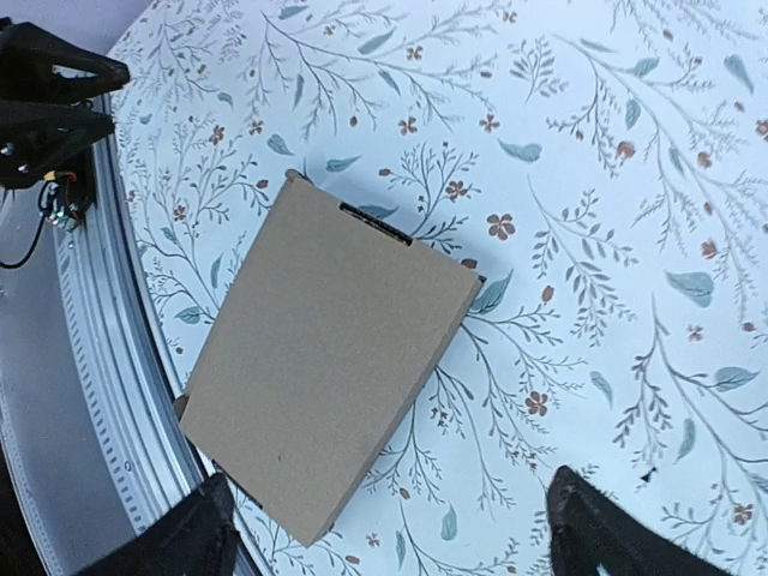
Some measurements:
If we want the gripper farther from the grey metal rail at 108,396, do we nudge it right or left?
right
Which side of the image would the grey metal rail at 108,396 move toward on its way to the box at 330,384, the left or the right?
right
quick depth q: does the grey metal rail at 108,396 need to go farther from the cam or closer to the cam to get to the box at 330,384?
closer
